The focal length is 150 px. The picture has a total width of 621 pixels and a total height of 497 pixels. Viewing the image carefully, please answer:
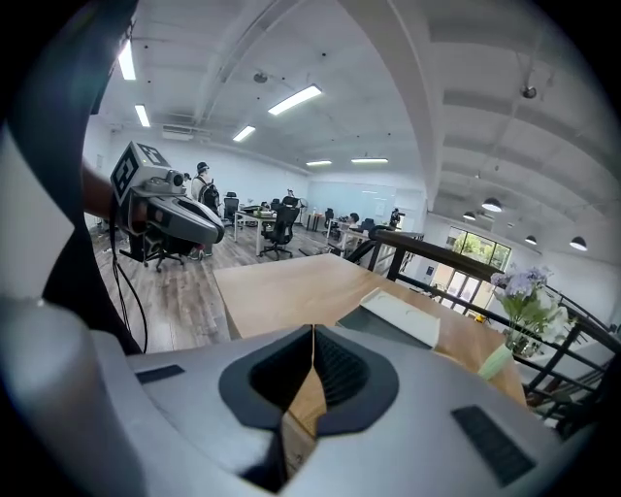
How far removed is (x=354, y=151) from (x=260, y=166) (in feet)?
11.566

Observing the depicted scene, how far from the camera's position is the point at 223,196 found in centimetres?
445.6

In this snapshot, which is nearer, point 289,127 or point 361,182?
point 289,127

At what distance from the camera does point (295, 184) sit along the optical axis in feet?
19.789

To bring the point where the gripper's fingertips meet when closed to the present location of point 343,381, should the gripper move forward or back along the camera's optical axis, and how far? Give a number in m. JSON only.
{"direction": "back", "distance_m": 0.044}

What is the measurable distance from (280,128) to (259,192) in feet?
7.977

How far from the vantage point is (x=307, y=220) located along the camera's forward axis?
6322mm

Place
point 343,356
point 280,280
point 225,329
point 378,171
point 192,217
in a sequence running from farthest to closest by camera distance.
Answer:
point 378,171 → point 225,329 → point 280,280 → point 192,217 → point 343,356

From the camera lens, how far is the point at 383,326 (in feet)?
1.199

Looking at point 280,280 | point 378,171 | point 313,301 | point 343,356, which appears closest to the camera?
point 343,356

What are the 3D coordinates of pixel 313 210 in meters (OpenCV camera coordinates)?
(0.065, -1.779, 6.239)

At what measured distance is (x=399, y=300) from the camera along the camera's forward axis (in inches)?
18.04

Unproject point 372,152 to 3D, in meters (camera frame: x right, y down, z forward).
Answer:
(2.033, -3.348, 4.255)

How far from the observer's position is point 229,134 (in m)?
3.630

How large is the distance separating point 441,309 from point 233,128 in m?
5.822

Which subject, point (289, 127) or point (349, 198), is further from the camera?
point (349, 198)

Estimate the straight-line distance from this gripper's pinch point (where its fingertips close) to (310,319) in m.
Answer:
0.353

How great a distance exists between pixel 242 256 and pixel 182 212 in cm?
278.4

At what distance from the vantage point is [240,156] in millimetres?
4372

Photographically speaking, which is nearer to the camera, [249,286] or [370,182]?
[249,286]

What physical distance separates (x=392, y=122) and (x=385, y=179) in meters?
2.096

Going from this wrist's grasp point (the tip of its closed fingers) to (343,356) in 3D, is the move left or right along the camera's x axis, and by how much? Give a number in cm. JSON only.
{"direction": "right", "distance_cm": 2.3}

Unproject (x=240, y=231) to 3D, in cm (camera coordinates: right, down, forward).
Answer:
(-225.7, -61.1, 429.5)

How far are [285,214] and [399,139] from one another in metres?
4.051

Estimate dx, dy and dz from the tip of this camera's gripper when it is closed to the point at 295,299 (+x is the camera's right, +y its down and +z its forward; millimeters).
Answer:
(-53, 119, 399)

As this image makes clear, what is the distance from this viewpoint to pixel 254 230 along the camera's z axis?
4734mm

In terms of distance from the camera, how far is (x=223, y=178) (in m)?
4.274
